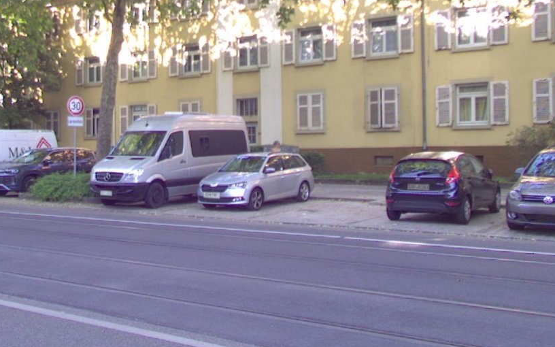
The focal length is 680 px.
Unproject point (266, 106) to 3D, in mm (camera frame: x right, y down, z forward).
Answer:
(-588, -3014, 31646)

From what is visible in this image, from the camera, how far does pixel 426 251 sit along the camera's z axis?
10.1 meters

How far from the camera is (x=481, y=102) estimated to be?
90.8 feet

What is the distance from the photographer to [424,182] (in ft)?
48.1

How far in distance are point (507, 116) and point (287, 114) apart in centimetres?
925

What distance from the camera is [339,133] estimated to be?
30064 millimetres

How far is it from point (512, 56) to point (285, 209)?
1267 centimetres

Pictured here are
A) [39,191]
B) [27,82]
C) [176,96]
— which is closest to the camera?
[39,191]

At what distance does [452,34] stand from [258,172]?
13027 millimetres

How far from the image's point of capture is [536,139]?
79.1ft

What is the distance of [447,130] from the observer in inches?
1095

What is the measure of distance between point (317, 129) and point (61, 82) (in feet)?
55.5

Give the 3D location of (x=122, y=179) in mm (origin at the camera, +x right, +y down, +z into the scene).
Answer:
(-4084, 179, 17572)

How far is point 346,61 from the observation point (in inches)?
1171

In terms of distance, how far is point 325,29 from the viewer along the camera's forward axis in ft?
99.0

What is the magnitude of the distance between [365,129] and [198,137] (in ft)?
37.5

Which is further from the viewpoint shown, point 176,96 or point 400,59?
point 176,96

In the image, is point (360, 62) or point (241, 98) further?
point (241, 98)

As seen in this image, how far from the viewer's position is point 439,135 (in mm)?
27958

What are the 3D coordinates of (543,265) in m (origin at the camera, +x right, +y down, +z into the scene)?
(3.17, 1.07, 8.96)

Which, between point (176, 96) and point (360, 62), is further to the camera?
point (176, 96)

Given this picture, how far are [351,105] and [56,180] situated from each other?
13.8 meters

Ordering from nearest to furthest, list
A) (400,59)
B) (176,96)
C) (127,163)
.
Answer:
(127,163) < (400,59) < (176,96)
